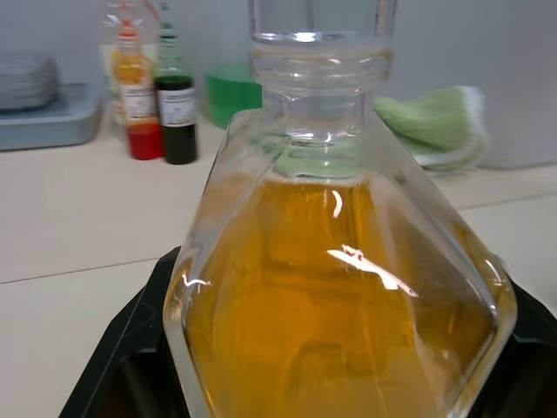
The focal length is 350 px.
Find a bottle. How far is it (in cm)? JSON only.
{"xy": [172, 82], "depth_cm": 31.9}
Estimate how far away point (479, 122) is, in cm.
29.3
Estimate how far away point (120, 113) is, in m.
0.352
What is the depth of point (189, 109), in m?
0.333
